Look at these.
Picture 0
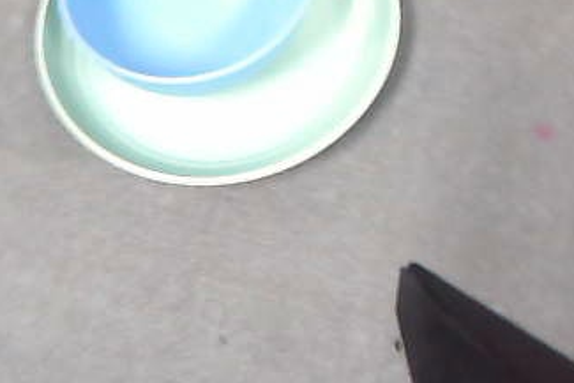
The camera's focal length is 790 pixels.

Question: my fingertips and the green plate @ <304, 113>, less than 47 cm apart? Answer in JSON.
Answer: {"value": true}

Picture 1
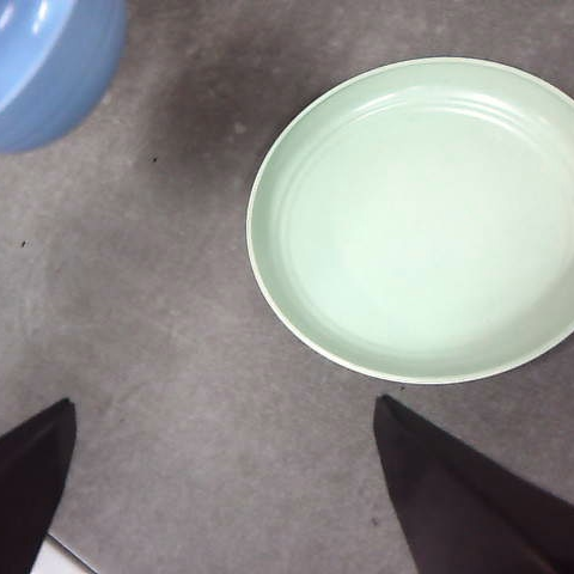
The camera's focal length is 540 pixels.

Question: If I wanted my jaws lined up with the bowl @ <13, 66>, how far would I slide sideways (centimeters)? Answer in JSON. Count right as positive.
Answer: {"right_cm": -12.0}

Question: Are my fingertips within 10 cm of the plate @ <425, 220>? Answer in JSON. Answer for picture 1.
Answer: {"value": false}

